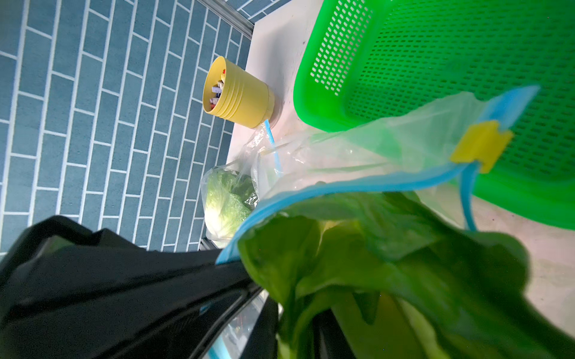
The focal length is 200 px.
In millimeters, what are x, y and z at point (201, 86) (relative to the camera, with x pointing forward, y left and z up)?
(659, 289, 304)

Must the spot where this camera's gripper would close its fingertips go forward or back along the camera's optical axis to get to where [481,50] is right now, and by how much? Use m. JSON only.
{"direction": "forward", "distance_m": 0.152}

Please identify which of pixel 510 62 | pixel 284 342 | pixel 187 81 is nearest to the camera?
pixel 284 342

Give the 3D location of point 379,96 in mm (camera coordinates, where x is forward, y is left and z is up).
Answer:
(332, -146, 137)

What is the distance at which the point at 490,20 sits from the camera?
0.804 feet

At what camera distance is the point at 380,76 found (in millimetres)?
334

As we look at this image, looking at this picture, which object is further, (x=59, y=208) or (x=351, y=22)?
(x=59, y=208)

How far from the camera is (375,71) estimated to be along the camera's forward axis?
0.343m

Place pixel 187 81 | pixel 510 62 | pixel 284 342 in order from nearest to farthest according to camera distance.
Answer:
1. pixel 284 342
2. pixel 510 62
3. pixel 187 81

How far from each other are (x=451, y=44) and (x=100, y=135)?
75.3cm

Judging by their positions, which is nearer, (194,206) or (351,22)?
(351,22)

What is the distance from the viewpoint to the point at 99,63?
0.497 m

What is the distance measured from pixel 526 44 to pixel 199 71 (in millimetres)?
722

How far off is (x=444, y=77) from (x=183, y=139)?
0.675 m

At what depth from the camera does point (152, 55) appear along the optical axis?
22.12 inches

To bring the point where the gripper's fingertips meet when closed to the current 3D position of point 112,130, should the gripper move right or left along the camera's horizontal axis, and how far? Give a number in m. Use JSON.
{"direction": "left", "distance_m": 0.473}

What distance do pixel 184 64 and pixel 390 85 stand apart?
59.7 centimetres

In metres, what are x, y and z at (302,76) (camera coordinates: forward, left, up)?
(0.333, -0.020, 0.168)

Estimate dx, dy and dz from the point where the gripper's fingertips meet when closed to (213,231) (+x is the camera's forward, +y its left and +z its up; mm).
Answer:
(414, 193, -57)

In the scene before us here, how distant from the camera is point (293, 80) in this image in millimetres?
498

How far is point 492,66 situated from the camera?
0.782ft

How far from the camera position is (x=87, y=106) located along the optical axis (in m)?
0.498

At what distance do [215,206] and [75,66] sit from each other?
1.456ft

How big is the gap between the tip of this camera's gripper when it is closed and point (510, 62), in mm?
335

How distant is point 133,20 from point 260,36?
334mm

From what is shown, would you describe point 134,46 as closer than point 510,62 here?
No

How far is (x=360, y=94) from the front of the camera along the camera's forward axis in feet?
1.173
